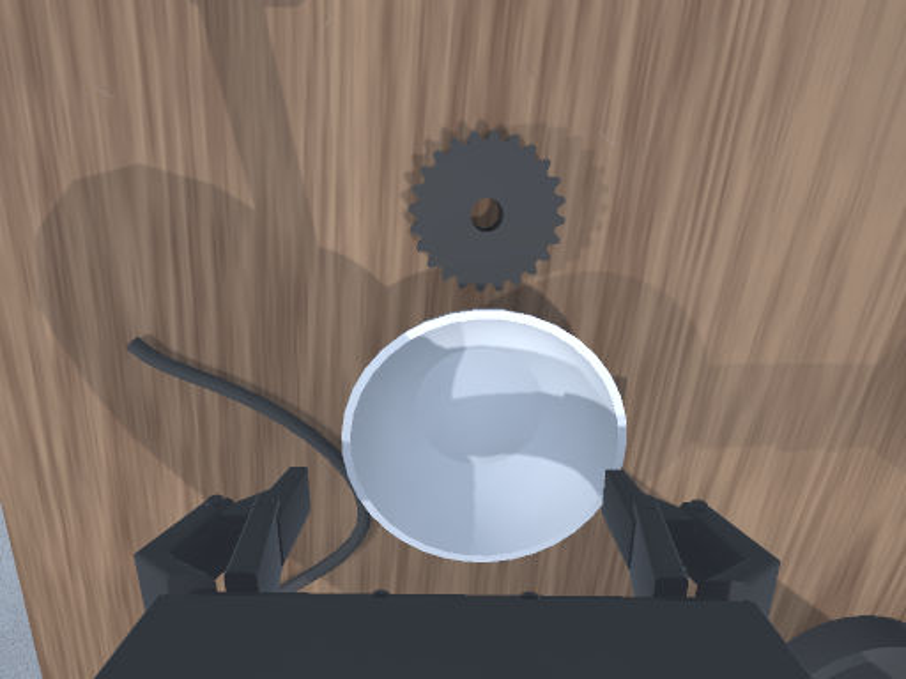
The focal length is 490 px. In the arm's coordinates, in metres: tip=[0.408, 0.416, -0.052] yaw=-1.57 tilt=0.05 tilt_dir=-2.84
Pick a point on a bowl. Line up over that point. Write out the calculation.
Bowl: at (483, 435)
Going straight down, the gripper lands at: (455, 439)
Error right in the picture ≈ 0.012 m
Error up in the picture ≈ 0.002 m
Picture right, in the arm's axes = (cos(yaw), sin(yaw)) = (cos(-1.57), sin(-1.57)) = (0.001, -1.000)
Picture up, in the arm's axes = (-sin(yaw), cos(yaw)) = (1.000, 0.001)
Move = error right × picture right + error up × picture up = 0.012 × (0.001, -1.000) + 0.002 × (1.000, 0.001) = (0.002, -0.012) m
Target = tip + move = (0.408, 0.416) + (0.002, -0.012) = (0.410, 0.404) m
Length of the move = √(0.002² + (-0.012)²) = 0.012 m
Lined up to begin with (within 0.02 m)? 0.012 < 0.02, so yes
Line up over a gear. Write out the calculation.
Gear: at (487, 179)
Going straight down, the gripper lands at: (455, 439)
Error right in the picture ≈ 0.009 m
Error up in the picture ≈ 0.103 m
Picture right, in the arm's axes = (cos(yaw), sin(yaw)) = (cos(-1.57), sin(-1.57)) = (0.001, -1.000)
Picture up, in the arm's axes = (-sin(yaw), cos(yaw)) = (1.000, 0.001)
Move = error right × picture right + error up × picture up = 0.009 × (0.001, -1.000) + 0.103 × (1.000, 0.001) = (0.103, -0.009) m
Target = tip + move = (0.408, 0.416) + (0.103, -0.009) = (0.511, 0.407) m
Length of the move = √(0.103² + (-0.009)²) = 0.103 m
Lined up to begin with (within 0.02 m)? 0.103 ≥ 0.02, so no
